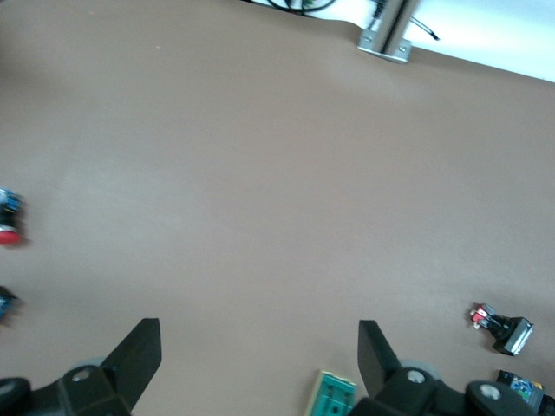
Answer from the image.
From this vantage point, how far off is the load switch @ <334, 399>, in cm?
39.6 cm, roughly.
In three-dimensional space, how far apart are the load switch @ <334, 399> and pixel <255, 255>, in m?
Approximately 0.206 m.
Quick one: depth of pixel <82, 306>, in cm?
Roughly 46.1 cm from the viewpoint.
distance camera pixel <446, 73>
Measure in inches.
It's about 21.2 in away.
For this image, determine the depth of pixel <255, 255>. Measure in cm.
47.8 cm.
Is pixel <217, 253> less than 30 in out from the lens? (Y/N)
Y.
